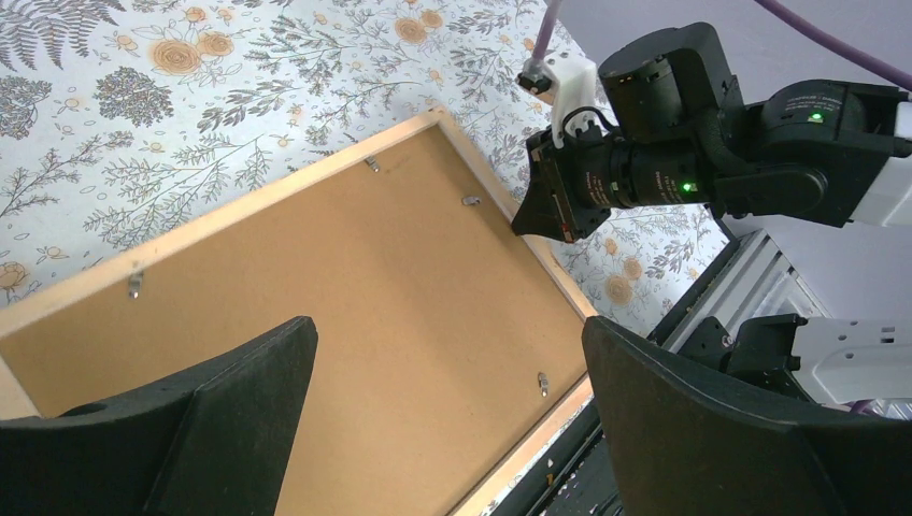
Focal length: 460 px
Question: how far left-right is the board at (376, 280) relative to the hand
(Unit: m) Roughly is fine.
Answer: 0.08 m to the left or so.

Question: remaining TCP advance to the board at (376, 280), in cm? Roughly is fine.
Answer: Approx. 19 cm.

